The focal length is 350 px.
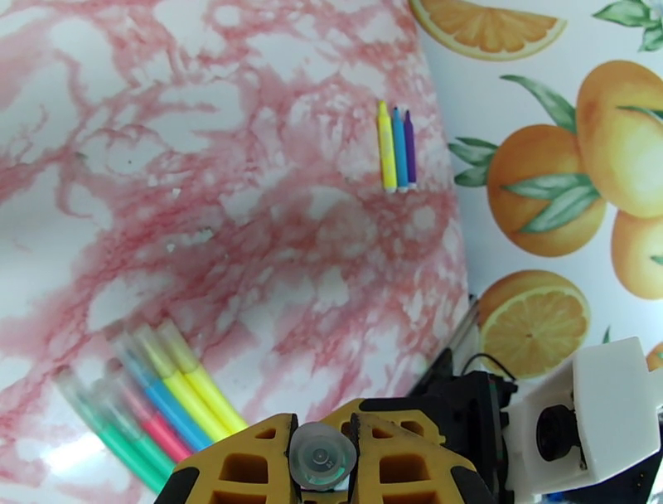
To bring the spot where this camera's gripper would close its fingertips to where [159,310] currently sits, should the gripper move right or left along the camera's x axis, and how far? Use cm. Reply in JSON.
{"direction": "left", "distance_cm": 10.9}

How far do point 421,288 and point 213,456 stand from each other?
0.47 metres

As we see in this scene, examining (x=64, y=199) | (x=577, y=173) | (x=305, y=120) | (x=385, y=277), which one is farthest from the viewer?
(x=577, y=173)

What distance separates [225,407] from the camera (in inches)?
8.99

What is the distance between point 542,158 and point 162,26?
65.5 cm

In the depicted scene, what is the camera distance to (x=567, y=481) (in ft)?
0.21

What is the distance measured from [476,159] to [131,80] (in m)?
0.65

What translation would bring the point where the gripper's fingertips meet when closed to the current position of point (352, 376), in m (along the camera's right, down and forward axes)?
(0.029, 0.081, 0.275)

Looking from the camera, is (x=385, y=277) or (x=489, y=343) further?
(x=489, y=343)

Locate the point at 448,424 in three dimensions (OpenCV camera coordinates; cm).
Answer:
(5.2, 7.0, 12.7)

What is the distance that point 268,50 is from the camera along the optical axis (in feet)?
0.92

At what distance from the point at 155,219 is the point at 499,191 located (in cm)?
64.3

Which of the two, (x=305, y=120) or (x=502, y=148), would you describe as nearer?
(x=305, y=120)

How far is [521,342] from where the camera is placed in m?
0.69

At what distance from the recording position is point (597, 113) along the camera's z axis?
45.1 centimetres

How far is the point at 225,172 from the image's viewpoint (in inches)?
9.83

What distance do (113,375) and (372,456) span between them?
0.595 ft

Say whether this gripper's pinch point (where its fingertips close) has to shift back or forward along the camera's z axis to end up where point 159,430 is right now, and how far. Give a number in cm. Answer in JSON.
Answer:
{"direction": "forward", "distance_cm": 9.7}

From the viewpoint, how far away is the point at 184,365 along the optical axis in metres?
0.21

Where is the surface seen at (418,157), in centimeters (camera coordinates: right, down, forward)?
(14.4, -15.0, 51.1)

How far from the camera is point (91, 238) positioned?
6.81 inches

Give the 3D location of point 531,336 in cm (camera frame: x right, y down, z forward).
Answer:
(46.9, 18.1, 67.4)

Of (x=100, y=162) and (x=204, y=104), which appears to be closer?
(x=100, y=162)

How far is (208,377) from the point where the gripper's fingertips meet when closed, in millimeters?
160

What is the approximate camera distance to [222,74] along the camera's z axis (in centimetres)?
24.5

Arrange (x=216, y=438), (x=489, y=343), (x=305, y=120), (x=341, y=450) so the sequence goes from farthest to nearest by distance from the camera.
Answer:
(x=489, y=343)
(x=305, y=120)
(x=216, y=438)
(x=341, y=450)

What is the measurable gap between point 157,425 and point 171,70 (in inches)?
9.59
